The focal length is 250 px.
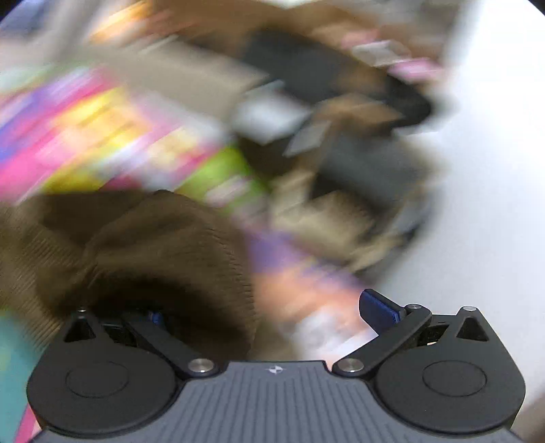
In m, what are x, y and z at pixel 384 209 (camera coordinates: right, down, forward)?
(0.393, -0.084, 0.869)

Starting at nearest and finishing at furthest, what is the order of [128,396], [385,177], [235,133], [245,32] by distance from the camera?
1. [128,396]
2. [385,177]
3. [235,133]
4. [245,32]

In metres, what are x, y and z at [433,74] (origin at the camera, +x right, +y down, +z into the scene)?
(1.035, -1.045, 1.196)

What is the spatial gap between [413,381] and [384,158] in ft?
2.79

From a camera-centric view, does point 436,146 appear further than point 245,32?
No

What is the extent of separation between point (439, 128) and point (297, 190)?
0.83 metres

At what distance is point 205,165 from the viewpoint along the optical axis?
0.77 metres

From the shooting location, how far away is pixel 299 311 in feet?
1.02

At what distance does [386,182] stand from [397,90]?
326mm

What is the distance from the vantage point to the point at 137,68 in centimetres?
106.6

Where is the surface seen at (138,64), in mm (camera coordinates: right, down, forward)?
(-795, -968, 1060)

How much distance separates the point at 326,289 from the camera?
38.4 cm

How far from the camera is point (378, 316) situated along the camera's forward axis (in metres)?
0.11

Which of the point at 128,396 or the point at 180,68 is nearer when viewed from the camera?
the point at 128,396

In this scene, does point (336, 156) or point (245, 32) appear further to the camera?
point (245, 32)

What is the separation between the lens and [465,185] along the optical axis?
0.67m

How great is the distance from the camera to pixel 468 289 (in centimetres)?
49.2

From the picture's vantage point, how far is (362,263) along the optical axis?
34.60 inches

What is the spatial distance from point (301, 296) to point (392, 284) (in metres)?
0.68

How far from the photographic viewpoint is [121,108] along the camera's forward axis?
1.855ft

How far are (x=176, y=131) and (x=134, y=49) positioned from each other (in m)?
0.96

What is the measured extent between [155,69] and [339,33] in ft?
3.85

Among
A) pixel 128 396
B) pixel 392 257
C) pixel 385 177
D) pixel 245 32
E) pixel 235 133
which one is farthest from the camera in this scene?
pixel 245 32
